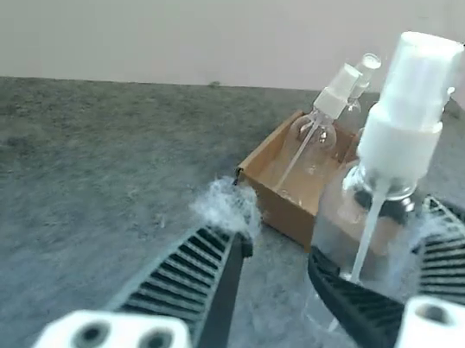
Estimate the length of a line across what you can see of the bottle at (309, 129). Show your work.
True span ≈ 3.8 cm
Opposite edges: (292, 124), (336, 138)
Apparent span = sqrt((336 - 292)^2 + (138 - 124)^2) = 46 px
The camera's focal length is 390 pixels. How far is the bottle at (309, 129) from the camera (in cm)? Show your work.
Distance from the camera = focal length * true span / apparent span = 390 * 3.8 / 46 = 32.2 cm
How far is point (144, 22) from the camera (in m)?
0.44
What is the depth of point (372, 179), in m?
0.14
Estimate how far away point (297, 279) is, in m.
0.31
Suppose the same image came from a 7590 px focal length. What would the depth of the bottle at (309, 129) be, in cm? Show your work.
Distance from the camera = focal length * true span / apparent span = 7590 * 3.8 / 46 = 627.0 cm
